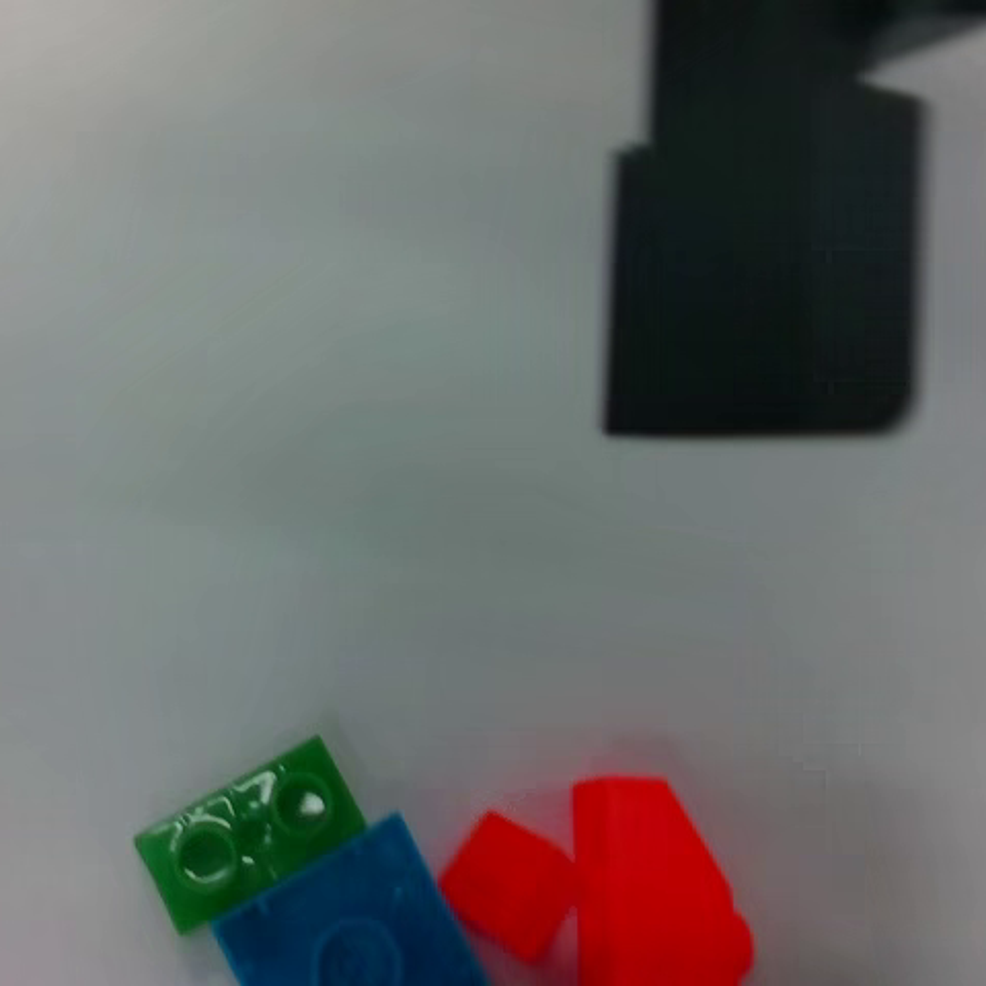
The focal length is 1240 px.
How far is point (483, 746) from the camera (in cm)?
20.1
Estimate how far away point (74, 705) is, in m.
0.194
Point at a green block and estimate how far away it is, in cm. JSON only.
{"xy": [247, 851], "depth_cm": 18.7}
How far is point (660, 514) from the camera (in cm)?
21.5
